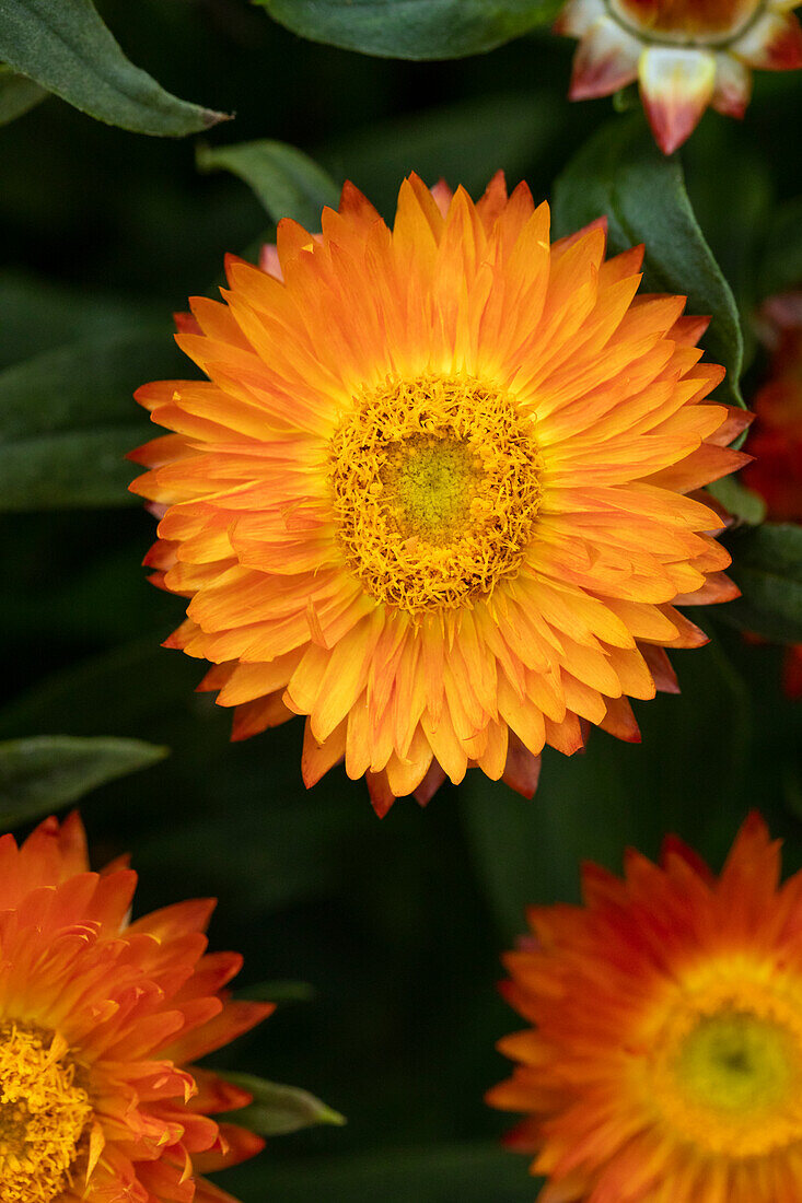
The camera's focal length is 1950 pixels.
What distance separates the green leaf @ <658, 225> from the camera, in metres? Around 0.170 meters
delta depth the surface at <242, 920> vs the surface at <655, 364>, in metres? Around 0.055 meters
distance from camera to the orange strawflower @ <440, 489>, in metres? Around 0.173 meters
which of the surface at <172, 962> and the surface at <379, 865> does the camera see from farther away The surface at <379, 865>
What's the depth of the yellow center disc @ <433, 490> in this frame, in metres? Around 0.173 meters
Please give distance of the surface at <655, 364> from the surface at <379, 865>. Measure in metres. Around 0.080 meters
